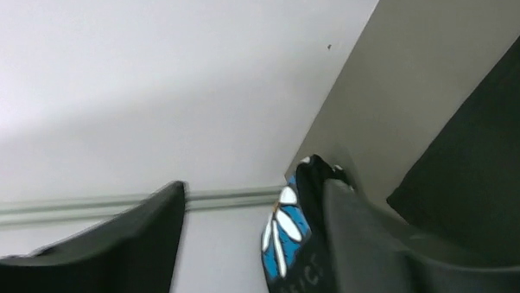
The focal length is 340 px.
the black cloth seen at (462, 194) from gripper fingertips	258 mm
